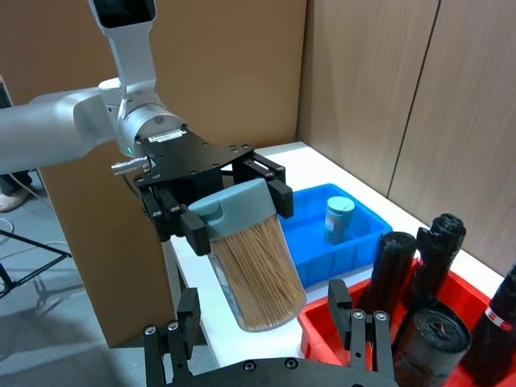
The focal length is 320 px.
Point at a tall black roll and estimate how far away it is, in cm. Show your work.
Pixel: (397, 246)
Opposite edges: (373, 268), (404, 278)
Size in pixels = √((404 - 373)² + (278 - 268)²) = 33 px
Physical size ≈ 3.7 cm
Distance = focal length · physical size / size in pixels = 320 · 3.7 / 33 = 35.9 cm
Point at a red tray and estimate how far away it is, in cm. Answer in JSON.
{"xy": [321, 346], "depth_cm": 35.3}
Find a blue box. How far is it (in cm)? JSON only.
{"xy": [319, 260], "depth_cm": 48.6}
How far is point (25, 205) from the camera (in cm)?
185.5
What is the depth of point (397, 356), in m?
0.29
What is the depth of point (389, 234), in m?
0.37
